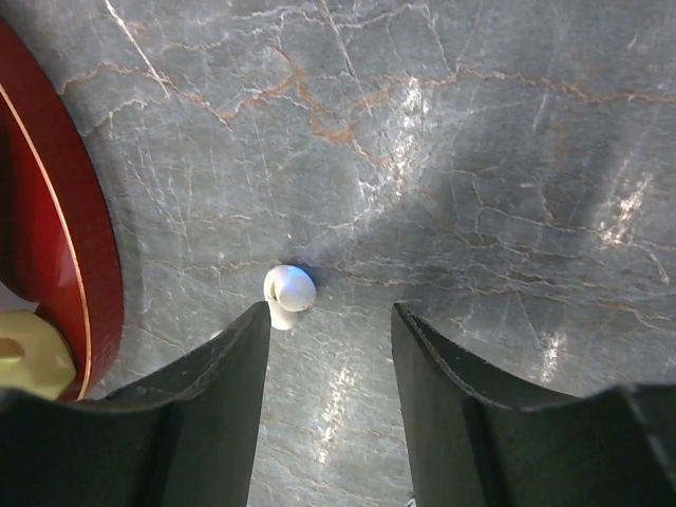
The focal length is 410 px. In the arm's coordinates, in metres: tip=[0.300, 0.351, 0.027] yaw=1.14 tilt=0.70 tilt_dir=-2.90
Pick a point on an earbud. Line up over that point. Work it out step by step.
Earbud: pixel (289, 290)
Spot straight below the gripper: (347, 297)
Gap right in the image ≈ -0.018 m
Gap up in the image ≈ 0.004 m
Image right, in the arm's axes = (cos(yaw), sin(yaw)) = (cos(1.14), sin(1.14)) = (0.418, 0.909)
Image up, in the arm's axes = (-sin(yaw), cos(yaw)) = (-0.909, 0.418)
Move = gap right · image right + gap up · image up = -0.018 · (0.418, 0.909) + 0.004 · (-0.909, 0.418) = (-0.011, -0.015) m
Target = tip + move = (0.300, 0.351) + (-0.011, -0.015) = (0.289, 0.336) m
Length of the move = √((-0.011)² + (-0.015)²) = 0.019 m
Lined up before moving (within 0.02 m)? 0.019 < 0.02, so yes
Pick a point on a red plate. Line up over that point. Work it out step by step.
Red plate: pixel (59, 261)
Spot straight below the gripper: (347, 297)
Gap right in the image ≈ -0.192 m
Gap up in the image ≈ -0.016 m (measured in the arm's xy plane; from this camera angle, the point appears above the landing spot)
Image right, in the arm's axes = (cos(yaw), sin(yaw)) = (cos(1.14), sin(1.14)) = (0.418, 0.909)
Image up, in the arm's axes = (-sin(yaw), cos(yaw)) = (-0.909, 0.418)
Move = gap right · image right + gap up · image up = -0.192 · (0.418, 0.909) + (-0.016) · (-0.909, 0.418) = (-0.066, -0.181) m
Target = tip + move = (0.300, 0.351) + (-0.066, -0.181) = (0.234, 0.170) m
Length of the move = √((-0.066)² + (-0.181)²) = 0.193 m
Lined up before moving (within 0.02 m)? 0.193 ≥ 0.02, so no
